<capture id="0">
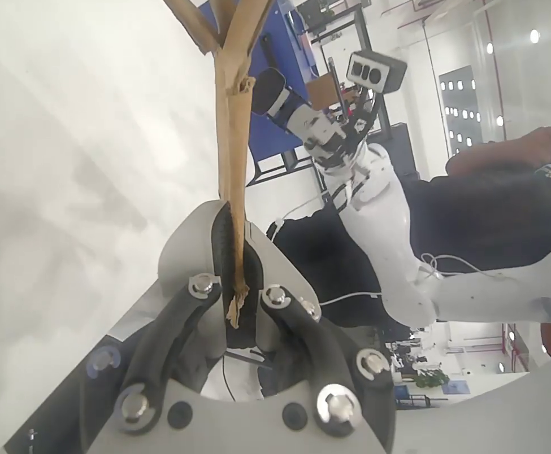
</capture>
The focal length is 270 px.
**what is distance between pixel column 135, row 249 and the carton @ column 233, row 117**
0.7 ft

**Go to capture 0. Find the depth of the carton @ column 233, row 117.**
0.3 ft

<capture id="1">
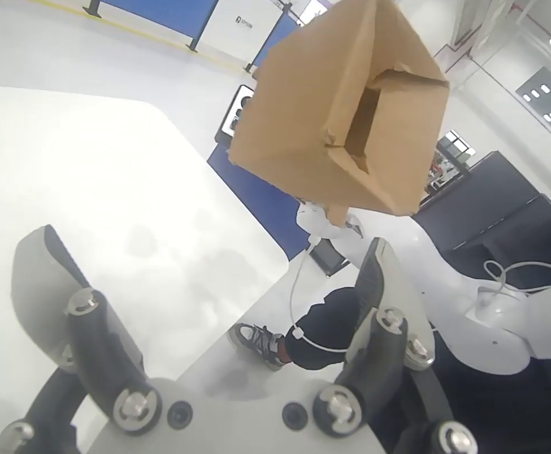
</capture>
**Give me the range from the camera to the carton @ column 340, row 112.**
0.4 ft

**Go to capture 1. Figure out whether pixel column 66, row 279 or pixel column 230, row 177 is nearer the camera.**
pixel column 66, row 279

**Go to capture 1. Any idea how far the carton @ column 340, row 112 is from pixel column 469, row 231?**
15.5 ft

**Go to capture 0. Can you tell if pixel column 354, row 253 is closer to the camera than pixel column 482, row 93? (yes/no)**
yes

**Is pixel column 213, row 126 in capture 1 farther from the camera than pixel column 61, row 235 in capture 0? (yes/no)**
yes

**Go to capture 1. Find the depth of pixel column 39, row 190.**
1.2 ft

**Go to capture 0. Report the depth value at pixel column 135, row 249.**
0.9 ft

